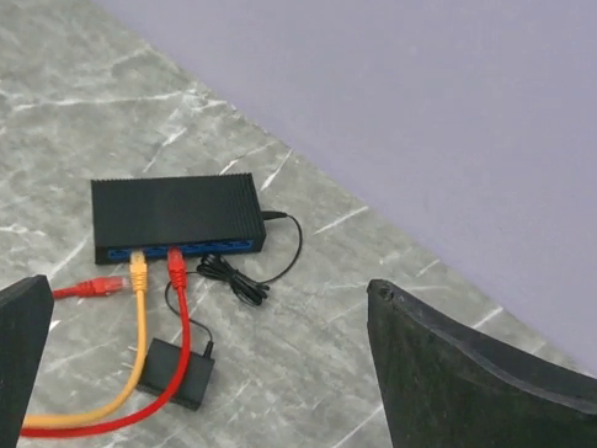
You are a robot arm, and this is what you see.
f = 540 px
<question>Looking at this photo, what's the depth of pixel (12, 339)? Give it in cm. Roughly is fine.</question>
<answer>12</answer>
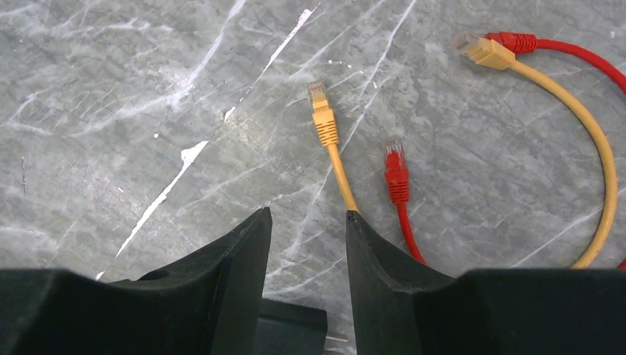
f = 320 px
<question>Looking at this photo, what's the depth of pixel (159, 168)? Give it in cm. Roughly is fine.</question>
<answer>22</answer>
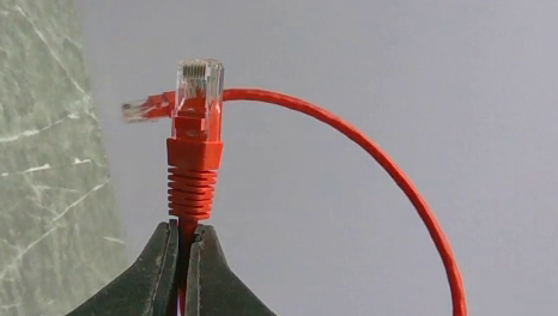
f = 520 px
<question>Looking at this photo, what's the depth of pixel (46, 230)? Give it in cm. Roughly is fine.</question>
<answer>52</answer>
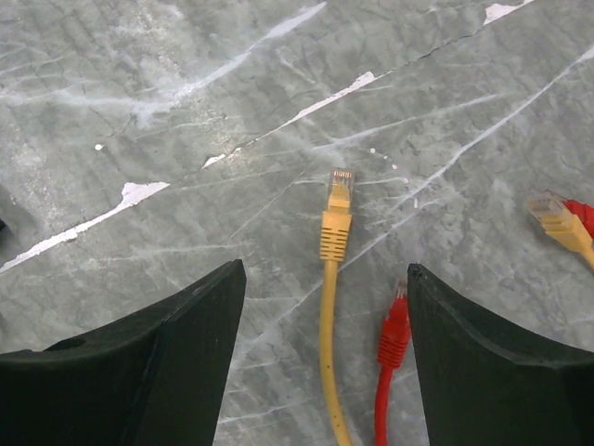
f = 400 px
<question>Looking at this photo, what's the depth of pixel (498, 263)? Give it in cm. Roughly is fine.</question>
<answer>20</answer>
